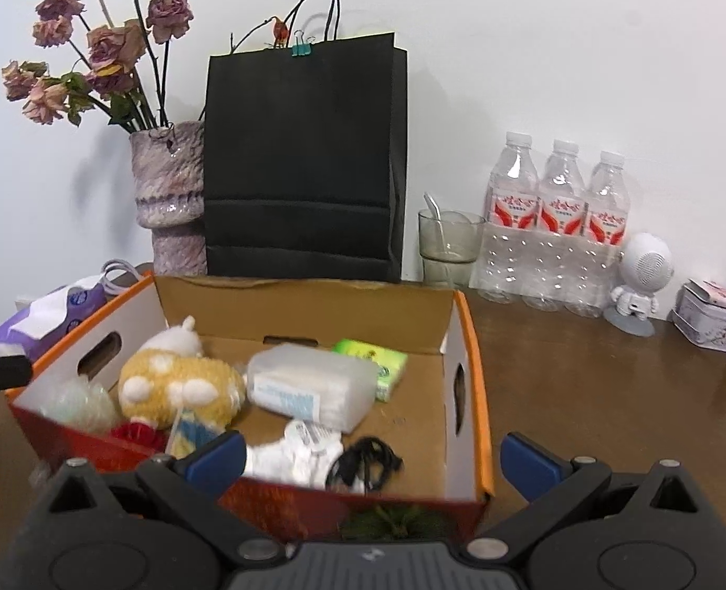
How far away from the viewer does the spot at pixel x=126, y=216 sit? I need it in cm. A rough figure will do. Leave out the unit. 68
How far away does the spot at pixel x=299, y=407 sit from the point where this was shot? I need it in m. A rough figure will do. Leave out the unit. 0.26
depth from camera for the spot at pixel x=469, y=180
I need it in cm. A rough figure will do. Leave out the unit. 51
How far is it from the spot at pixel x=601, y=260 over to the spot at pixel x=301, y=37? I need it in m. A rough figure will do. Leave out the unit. 0.52
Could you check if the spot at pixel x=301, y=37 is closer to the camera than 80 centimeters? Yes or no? yes
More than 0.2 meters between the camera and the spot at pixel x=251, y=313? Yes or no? yes
